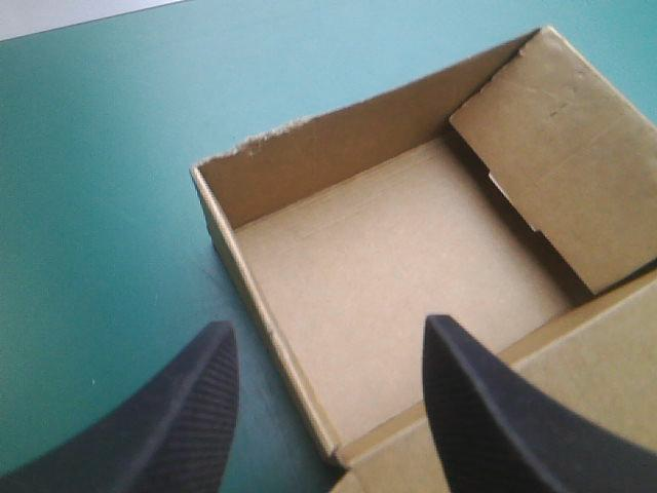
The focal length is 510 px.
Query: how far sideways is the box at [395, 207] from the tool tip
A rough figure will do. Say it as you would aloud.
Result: six centimetres right
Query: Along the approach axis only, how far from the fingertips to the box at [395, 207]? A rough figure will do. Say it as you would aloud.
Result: twenty-nine centimetres
